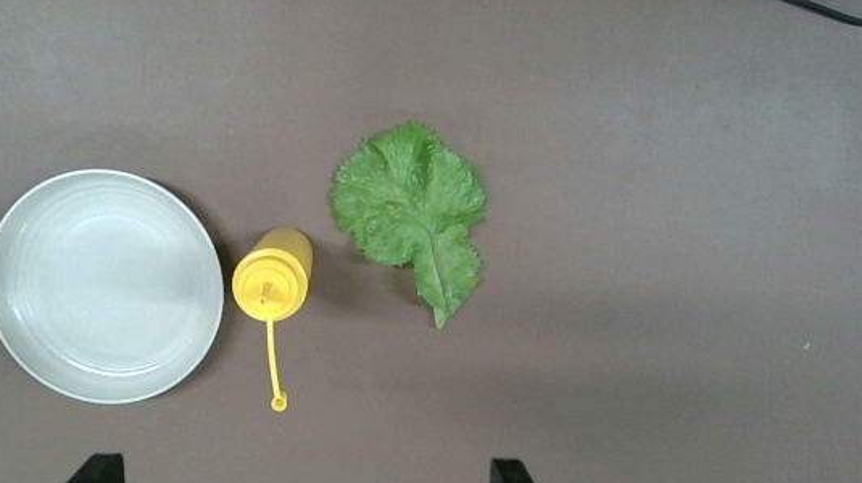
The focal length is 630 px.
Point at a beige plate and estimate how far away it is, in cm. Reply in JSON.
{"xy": [107, 287], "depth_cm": 53.3}
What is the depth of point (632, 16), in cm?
50.6
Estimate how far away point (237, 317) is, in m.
0.542
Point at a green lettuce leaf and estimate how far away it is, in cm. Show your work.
Pixel: (411, 203)
Opposite edges: (356, 150), (480, 271)
Apparent size = sqrt((480 - 356)^2 + (271 - 150)^2) = 173 px
Real size ≈ 14.4 cm
Distance from the camera = focal length * real size / apparent size = 630 * 14.4 / 173 = 52.4 cm
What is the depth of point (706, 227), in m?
0.529
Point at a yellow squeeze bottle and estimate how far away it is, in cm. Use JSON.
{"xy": [274, 279], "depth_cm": 38.2}
